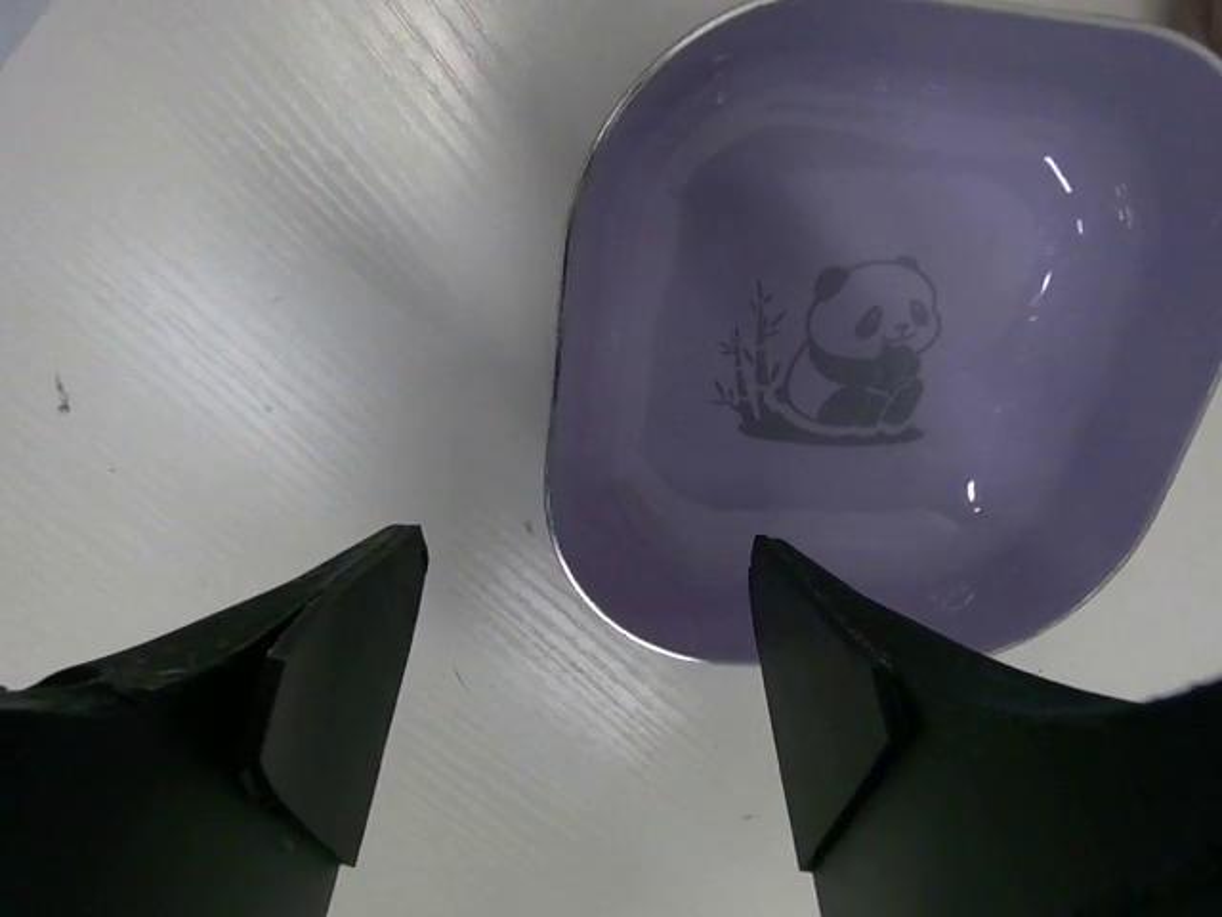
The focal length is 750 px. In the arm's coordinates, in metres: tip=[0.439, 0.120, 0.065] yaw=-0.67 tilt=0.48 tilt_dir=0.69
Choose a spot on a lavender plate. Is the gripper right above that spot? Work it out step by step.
Lavender plate: pixel (888, 325)
Spot straight below the gripper: (568, 457)
Offset right in the image: about 0.081 m
Offset up in the image: about 0.033 m
Image right, in the arm's axes = (cos(yaw), sin(yaw)) = (cos(-0.67), sin(-0.67)) = (0.784, -0.621)
Image up, in the arm's axes = (-sin(yaw), cos(yaw)) = (0.621, 0.784)
Move = offset right * image right + offset up * image up = 0.081 * (0.784, -0.621) + 0.033 * (0.621, 0.784) = (0.084, -0.024) m
New position = tip + move = (0.439, 0.120) + (0.084, -0.024) = (0.523, 0.096) m
Length of the move = sqrt(0.084^2 + (-0.024)^2) = 0.087 m
Lined up (within 0.02 m)? 0.087 >= 0.02, so no
